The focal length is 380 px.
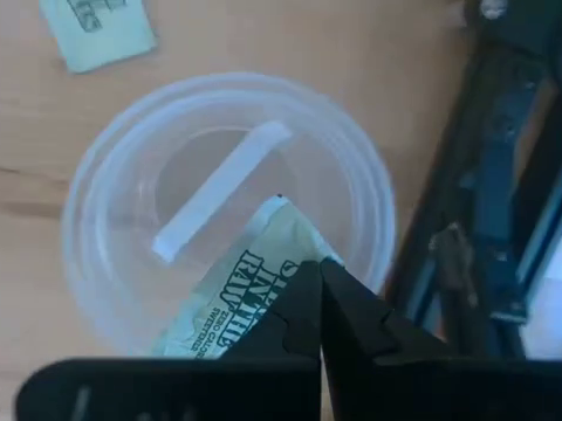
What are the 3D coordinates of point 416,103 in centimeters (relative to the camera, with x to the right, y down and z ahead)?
(6.2, -4.9, 17.4)

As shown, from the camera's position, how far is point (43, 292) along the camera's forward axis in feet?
0.545

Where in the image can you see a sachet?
(230, 291)

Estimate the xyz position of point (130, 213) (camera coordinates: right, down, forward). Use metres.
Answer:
(-0.065, 0.001, 0.166)

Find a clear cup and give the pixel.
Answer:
(95,200)

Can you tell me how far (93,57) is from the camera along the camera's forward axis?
0.145 meters

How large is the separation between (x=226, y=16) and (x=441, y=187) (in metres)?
0.118

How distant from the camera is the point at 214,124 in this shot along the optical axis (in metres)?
0.161

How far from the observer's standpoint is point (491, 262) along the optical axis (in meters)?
0.149

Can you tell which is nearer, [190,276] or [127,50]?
[127,50]

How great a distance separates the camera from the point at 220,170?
0.547 ft

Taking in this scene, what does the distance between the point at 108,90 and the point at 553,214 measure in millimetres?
211

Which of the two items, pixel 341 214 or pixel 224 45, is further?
pixel 341 214

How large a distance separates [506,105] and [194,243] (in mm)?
147

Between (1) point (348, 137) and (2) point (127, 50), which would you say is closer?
(2) point (127, 50)

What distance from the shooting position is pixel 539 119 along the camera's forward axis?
0.186m

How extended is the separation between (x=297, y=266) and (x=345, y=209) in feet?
0.307

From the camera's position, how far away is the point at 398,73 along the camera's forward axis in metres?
0.169

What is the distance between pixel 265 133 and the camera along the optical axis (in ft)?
0.546
